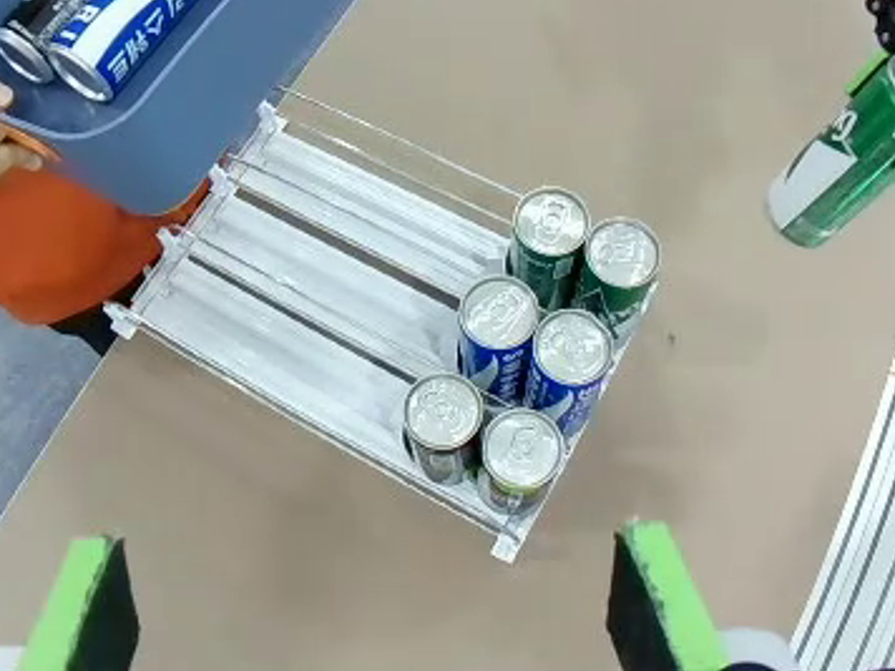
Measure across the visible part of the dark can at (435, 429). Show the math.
True size: about 4.8 cm
Endpoints: (403, 429), (478, 429)
Apparent size = 478 - 403 = 75 px
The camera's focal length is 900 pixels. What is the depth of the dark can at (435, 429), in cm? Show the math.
Distance = focal length * true size / apparent size = 900 * 4.8 / 75 = 57.6 cm
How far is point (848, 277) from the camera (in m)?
0.71
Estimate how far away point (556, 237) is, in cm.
59.3
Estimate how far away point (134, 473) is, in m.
0.70
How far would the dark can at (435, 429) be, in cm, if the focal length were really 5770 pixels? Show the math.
Distance = focal length * true size / apparent size = 5770 * 4.8 / 75 = 369.3 cm
